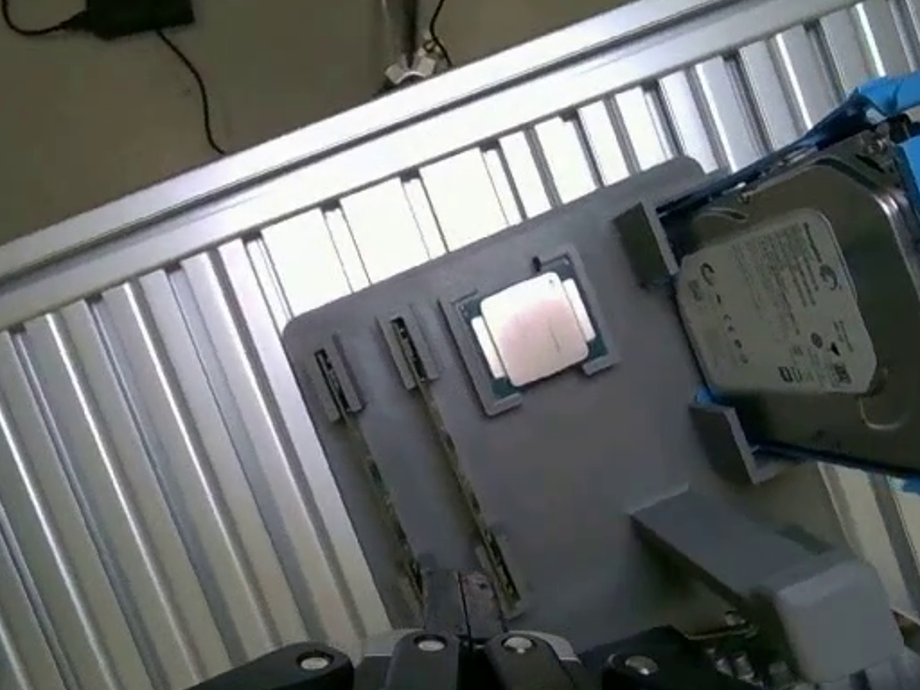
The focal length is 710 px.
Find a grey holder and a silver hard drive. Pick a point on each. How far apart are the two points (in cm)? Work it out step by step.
Grey holder: at (597, 489), depth ~ 32.5 cm
Silver hard drive: at (804, 308), depth ~ 22.6 cm
Difference across the image ~ 8.2 cm
Depth difference = 32.5 - 22.6 = 9.9 cm
Straight-line distance = sqrt(difference across the image**2 + depth difference**2) = sqrt(8.2**2 + 9.9**2) = 12.9 cm
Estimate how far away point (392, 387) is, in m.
0.324
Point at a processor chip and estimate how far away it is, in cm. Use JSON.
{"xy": [530, 331], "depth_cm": 30.9}
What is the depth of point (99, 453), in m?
0.337
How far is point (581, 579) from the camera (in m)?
0.327
